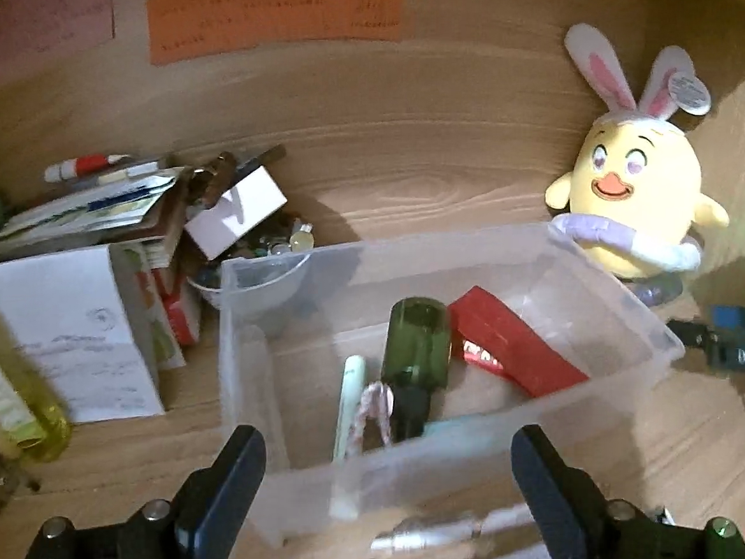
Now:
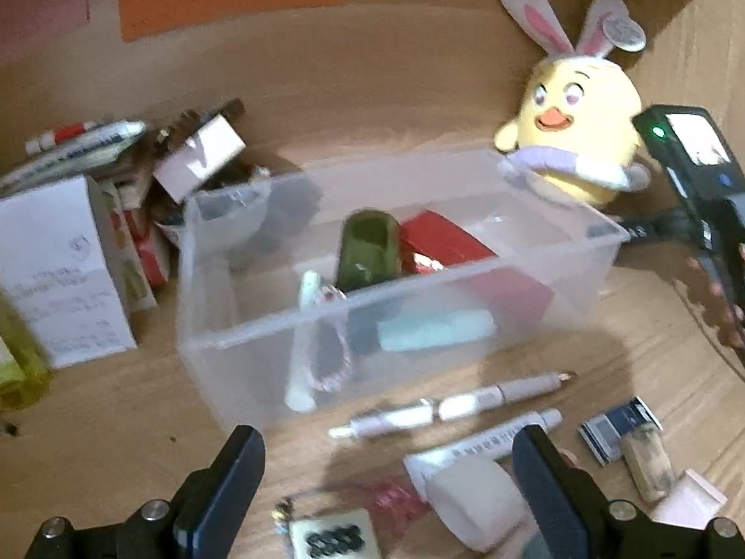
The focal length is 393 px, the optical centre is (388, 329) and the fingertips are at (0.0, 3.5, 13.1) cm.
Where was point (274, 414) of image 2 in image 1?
[315, 518]
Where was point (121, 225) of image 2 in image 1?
[148, 285]
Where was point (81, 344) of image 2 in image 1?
[106, 403]
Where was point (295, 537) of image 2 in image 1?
out of view
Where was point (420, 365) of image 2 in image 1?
[463, 476]
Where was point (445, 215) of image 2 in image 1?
[497, 295]
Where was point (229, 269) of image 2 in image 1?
[266, 339]
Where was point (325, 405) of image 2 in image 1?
[366, 512]
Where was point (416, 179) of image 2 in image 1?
[469, 251]
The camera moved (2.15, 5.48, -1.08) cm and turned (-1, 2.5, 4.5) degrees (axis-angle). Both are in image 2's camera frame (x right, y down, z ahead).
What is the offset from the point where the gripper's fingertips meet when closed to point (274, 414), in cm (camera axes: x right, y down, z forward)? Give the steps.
Match in image 1: (315, 518)
Lens distortion: too large to triangulate
Depth ~ 18.9 cm
Right of the camera ~ -5.8 cm
Down from the camera ~ 4.3 cm
From the fingertips = (right, down, depth) - fingertips = (-5.8, 4.3, 18.9) - (0.0, 3.5, 13.1) = (-5.8, 0.8, 5.8) cm
Between the fingers? no
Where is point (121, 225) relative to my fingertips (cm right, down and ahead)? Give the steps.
Match in image 1: (148, 285)
Lens distortion: too large to triangulate
Depth ~ 23.0 cm
Right of the camera ~ -19.5 cm
Down from the camera ~ -7.5 cm
From the fingertips = (right, down, depth) - fingertips = (-19.5, -7.5, 23.0) - (0.0, 3.5, 13.1) = (-19.5, -11.0, 9.9) cm
Between the fingers? no
